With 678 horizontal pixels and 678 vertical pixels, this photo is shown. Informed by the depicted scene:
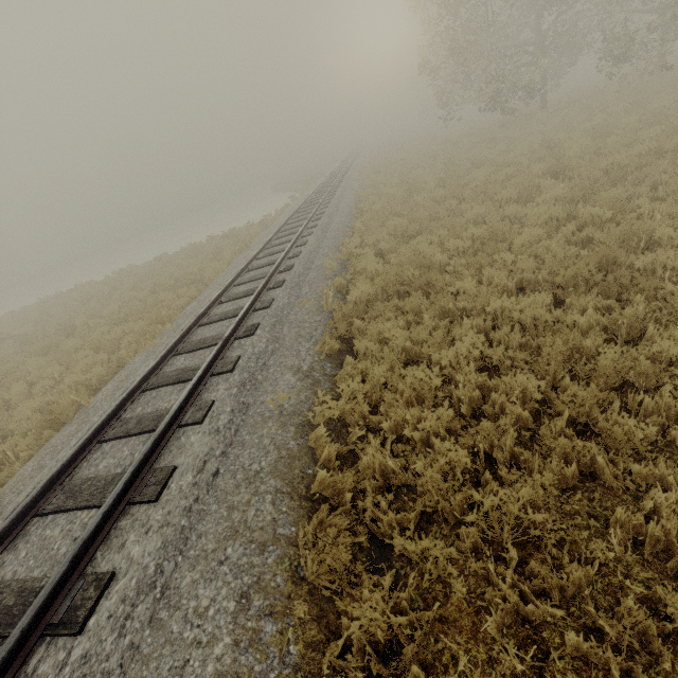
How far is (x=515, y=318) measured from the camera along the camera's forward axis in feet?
16.0

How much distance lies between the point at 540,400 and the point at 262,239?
590 inches

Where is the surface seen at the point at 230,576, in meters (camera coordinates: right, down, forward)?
(-1.00, 2.18, 3.11)

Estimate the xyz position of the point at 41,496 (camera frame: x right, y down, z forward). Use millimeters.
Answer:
(-4037, 2137, 4605)

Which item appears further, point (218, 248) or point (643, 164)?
point (218, 248)

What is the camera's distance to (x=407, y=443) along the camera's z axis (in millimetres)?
4359

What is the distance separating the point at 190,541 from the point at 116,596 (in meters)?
0.71

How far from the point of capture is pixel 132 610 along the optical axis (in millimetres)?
3047

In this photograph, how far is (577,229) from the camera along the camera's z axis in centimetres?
750

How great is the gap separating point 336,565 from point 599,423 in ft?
9.26

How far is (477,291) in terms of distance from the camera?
21.2 feet

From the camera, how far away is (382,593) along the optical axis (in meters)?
2.73

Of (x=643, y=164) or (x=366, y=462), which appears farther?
(x=643, y=164)

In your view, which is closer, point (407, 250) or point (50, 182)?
point (407, 250)

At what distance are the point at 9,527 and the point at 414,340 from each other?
6.00 m

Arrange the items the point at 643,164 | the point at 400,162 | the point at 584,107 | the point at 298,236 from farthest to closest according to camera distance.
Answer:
the point at 400,162, the point at 584,107, the point at 298,236, the point at 643,164

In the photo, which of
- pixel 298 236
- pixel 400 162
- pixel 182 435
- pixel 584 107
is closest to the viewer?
pixel 182 435

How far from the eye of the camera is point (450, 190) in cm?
1188

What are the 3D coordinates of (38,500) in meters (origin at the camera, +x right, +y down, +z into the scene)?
(-4.04, 2.17, 4.56)

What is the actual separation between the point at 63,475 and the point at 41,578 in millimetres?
1732

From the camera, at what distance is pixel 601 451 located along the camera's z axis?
3191 millimetres

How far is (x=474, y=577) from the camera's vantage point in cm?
295
